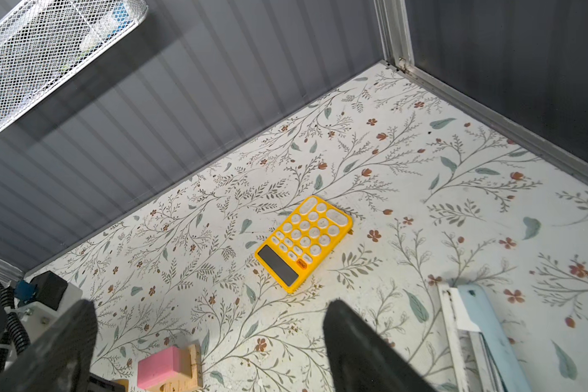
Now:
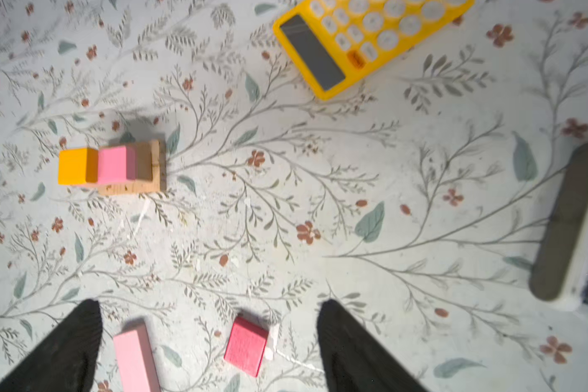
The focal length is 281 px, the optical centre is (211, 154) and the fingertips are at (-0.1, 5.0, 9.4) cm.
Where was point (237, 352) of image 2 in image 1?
out of view
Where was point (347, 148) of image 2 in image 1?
[315, 323]
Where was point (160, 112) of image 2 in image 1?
[195, 323]
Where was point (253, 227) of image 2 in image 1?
out of view
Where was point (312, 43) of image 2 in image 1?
[277, 259]
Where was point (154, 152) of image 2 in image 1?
[192, 353]
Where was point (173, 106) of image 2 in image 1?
[204, 317]
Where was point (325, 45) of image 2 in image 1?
[284, 259]
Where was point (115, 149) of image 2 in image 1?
[166, 351]
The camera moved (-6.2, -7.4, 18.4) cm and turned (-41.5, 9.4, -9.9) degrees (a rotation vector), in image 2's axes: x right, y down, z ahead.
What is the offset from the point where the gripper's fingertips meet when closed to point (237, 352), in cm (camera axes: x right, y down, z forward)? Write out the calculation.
In image 1: out of view, so can't triangulate
Depth ≈ 23.4 cm
Right of the camera ≈ 2.2 cm
Down from the camera ≈ 15.4 cm
Offset = (right, down, depth) − fingertips = (2.2, 15.4, 23.4) − (-0.1, 5.0, 9.4) = (2.3, 10.4, 14.0) cm
Between the fingers? no
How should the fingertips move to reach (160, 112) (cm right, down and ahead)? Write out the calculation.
In image 1: (195, 323)
Lens distortion: small, but non-square pixels can throw off triangulation
Depth ≈ 30.9 cm
Right of the camera ≈ -5.6 cm
Down from the camera ≈ -4.4 cm
Offset = (right, down, depth) − fingertips = (-5.6, -4.4, 30.9) − (-0.1, 5.0, 9.4) = (-5.5, -9.4, 21.5) cm
Between the fingers? no
